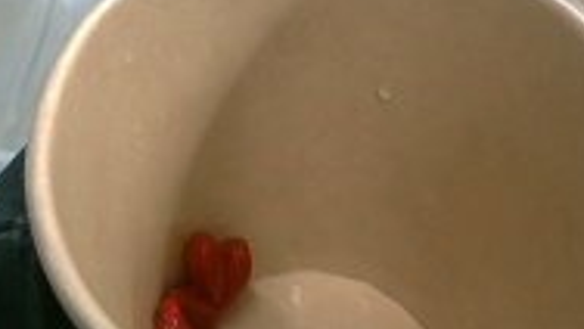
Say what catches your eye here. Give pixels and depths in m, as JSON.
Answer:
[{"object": "paper cup", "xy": [355, 206], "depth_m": 0.145}]

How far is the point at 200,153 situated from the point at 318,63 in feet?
0.09

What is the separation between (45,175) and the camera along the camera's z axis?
0.226 feet

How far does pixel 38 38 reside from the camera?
177 mm

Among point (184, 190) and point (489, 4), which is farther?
point (184, 190)

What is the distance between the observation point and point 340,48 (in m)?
0.11

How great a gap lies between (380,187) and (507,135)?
0.04 metres

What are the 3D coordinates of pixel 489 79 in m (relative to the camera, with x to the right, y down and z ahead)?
(0.029, -0.013, 0.099)

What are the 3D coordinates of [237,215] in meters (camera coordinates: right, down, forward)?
(-0.012, 0.011, 0.146)

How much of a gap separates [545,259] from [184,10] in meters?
0.06

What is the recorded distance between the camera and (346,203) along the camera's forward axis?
145mm

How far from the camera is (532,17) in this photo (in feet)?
0.29

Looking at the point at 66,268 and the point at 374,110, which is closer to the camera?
the point at 66,268

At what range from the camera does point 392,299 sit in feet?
0.52

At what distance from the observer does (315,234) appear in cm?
15.4

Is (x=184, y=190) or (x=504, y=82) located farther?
(x=184, y=190)

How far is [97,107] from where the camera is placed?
0.08 metres

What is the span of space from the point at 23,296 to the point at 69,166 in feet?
0.05
